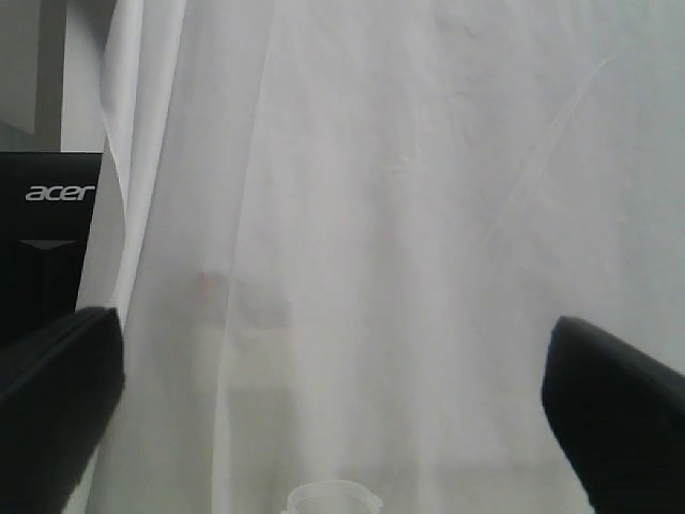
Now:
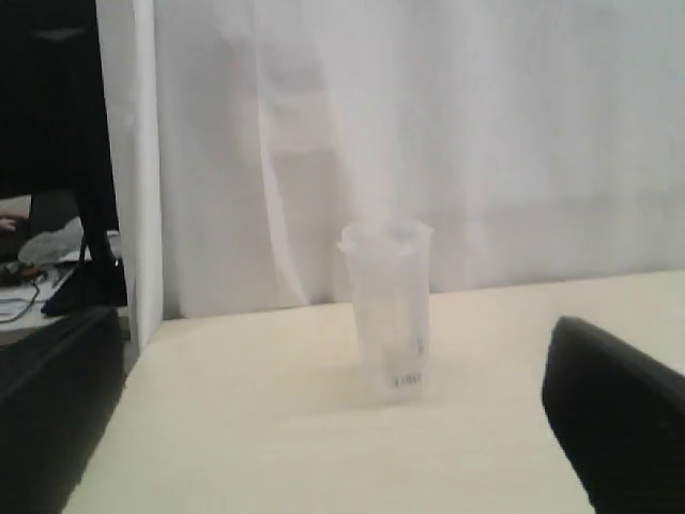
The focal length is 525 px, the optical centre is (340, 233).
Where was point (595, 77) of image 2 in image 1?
[539, 346]
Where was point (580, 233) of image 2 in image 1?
[532, 502]
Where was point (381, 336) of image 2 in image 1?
out of view
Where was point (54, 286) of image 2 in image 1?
out of view
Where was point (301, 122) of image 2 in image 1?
[262, 357]
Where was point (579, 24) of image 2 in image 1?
[523, 298]
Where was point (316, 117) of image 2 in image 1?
[278, 353]
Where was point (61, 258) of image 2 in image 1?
out of view
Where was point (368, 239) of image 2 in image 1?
[315, 503]
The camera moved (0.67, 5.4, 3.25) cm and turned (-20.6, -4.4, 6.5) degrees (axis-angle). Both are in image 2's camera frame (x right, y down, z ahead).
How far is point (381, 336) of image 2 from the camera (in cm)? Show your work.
Match in image 1: out of view, so can't triangulate
Depth by eye ≈ 48.2 cm
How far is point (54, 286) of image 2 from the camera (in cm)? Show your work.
Match in image 1: out of view, so can't triangulate
Depth by eye ≈ 90.7 cm
